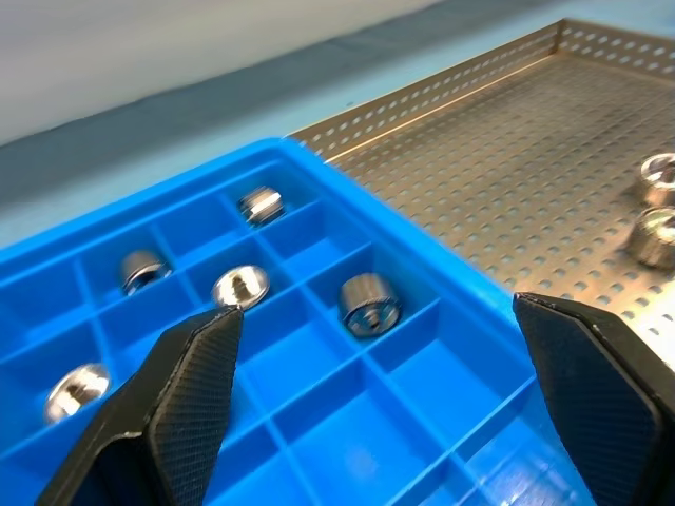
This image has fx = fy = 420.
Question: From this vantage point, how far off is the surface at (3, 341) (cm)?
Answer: 22.9 centimetres.

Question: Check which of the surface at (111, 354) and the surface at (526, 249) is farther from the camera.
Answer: The surface at (526, 249).

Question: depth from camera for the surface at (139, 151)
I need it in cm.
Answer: 41.2 centimetres.

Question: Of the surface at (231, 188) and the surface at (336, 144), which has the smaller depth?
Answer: The surface at (231, 188).

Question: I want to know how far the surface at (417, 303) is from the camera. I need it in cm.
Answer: 22.2 centimetres.

